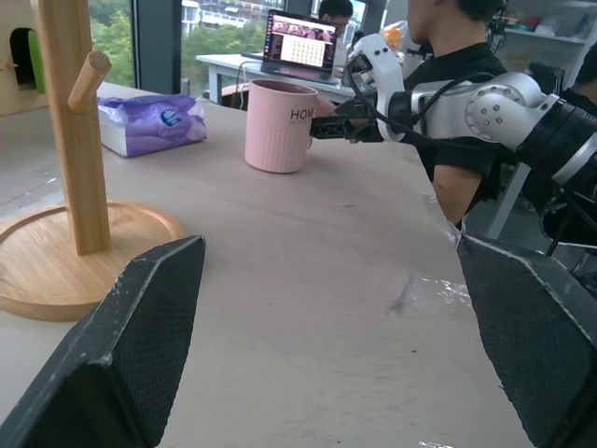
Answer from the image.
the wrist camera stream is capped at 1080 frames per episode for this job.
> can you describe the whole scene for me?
a pair of dark gripper fingers reaches over a grey tabletop with a wooden stand, a purple and white soft pack and a pink mug on it. a white and black robot arm comes in from the right with its gripper by the mug. behind that there are people, an open laptop on another table and big windows with greenery outside.
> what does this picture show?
it shows a robot arm with its gripper next to a pink mug on a grey table, seen from between another gripper's dark fingers.
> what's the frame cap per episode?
it's capped at 1080 frames per episode.
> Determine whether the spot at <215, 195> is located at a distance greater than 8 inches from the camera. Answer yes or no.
Yes
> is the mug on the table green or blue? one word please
pink
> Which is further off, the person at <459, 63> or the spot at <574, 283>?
The person at <459, 63>
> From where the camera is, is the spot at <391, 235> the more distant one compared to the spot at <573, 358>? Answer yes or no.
Yes
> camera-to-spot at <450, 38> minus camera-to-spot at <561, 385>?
28.8 inches
